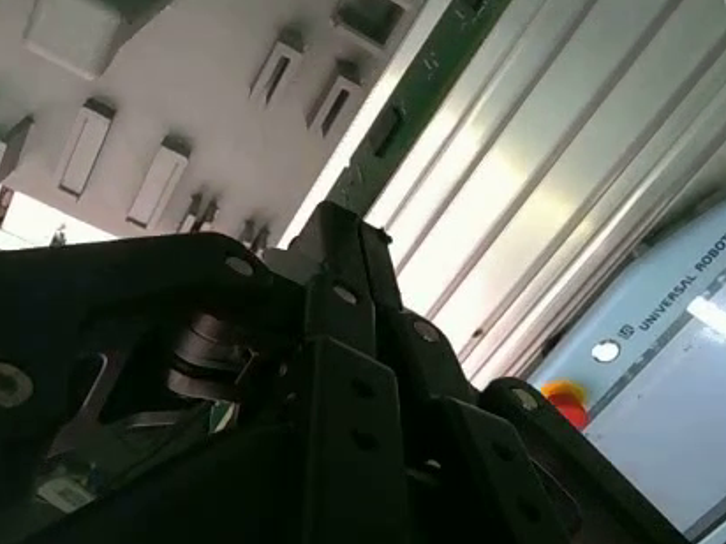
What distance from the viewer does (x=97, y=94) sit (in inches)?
14.99

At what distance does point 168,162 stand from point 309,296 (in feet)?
0.98

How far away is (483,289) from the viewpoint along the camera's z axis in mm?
474

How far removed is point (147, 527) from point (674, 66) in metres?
0.42

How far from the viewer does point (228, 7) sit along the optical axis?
366 mm

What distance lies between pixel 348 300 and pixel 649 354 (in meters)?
0.39

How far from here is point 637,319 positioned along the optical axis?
452mm

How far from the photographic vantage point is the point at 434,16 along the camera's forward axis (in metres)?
0.38

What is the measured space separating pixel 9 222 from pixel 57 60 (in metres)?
0.22

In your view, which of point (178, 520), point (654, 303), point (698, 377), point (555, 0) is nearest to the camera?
point (178, 520)

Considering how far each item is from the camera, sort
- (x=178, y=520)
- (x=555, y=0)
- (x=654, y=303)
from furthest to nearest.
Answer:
(x=654, y=303) → (x=555, y=0) → (x=178, y=520)

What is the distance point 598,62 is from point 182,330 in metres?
0.36

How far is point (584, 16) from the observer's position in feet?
1.28

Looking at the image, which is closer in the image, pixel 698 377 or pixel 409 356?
pixel 409 356

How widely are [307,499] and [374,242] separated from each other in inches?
3.68

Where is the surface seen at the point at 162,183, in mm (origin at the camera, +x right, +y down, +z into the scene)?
(-117, -51, 400)

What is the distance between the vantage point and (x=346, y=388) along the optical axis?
9.3 cm

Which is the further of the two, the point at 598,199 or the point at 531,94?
the point at 598,199

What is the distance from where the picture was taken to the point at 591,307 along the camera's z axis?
0.46 meters

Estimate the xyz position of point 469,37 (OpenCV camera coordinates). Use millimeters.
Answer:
(26, -57, 174)

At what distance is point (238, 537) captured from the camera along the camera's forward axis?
0.233ft

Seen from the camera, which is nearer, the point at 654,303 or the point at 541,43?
the point at 541,43

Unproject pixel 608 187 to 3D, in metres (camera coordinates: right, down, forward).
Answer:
(0.150, -0.052, 0.444)
